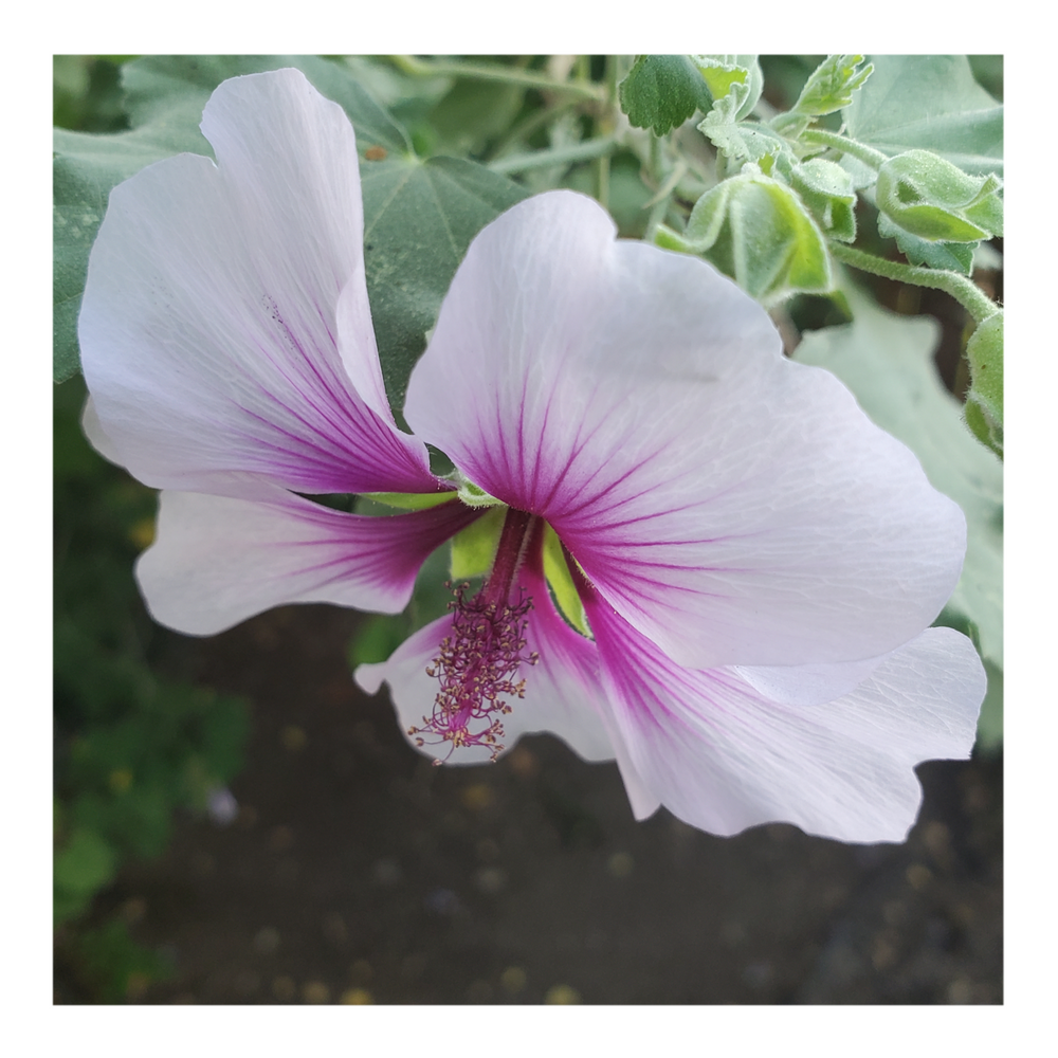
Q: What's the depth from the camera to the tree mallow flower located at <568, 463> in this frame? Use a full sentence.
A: The tree mallow flower located at <568, 463> appears at a camera distance of 10.8 cm.
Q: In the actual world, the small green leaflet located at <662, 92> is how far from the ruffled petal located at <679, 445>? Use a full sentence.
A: The straight-line distance between the small green leaflet located at <662, 92> and the ruffled petal located at <679, 445> is 3.3 cm.
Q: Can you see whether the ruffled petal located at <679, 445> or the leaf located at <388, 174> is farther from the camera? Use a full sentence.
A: Given the ruffled petal located at <679, 445> and the leaf located at <388, 174>, the farther one from the lens is the leaf.
